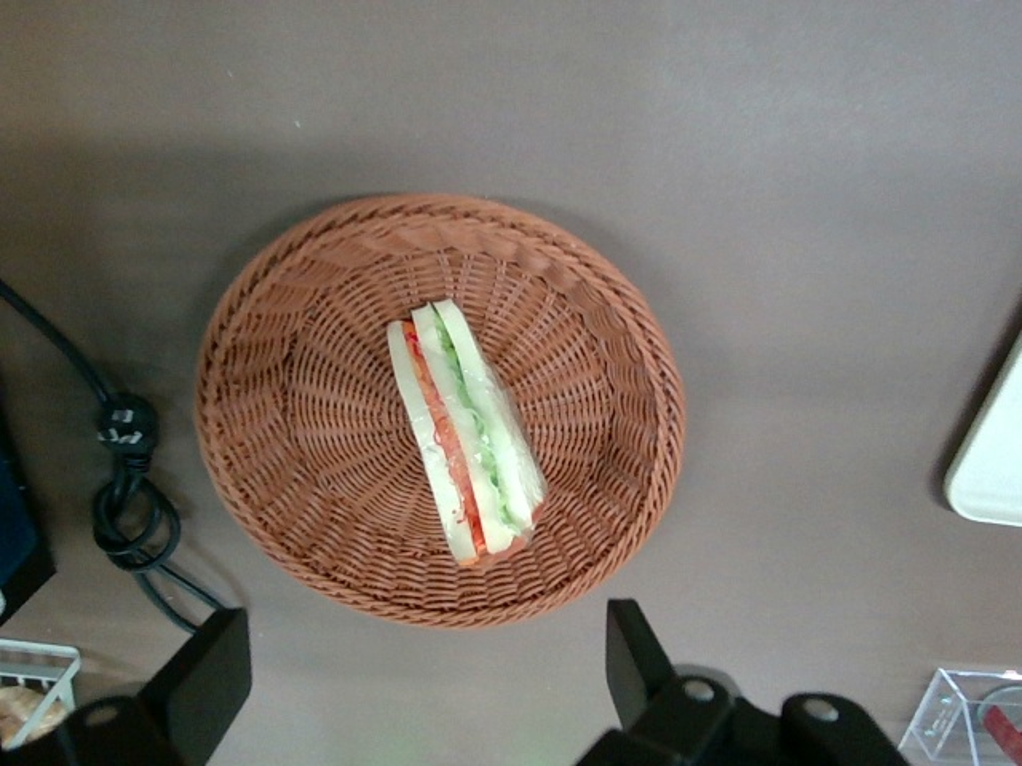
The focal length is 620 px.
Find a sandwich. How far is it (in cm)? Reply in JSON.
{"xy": [465, 431], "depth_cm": 33.0}
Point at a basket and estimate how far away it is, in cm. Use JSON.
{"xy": [289, 479], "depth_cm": 42.0}
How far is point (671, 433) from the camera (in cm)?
36.8
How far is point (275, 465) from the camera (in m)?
0.412
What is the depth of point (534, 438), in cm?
40.6
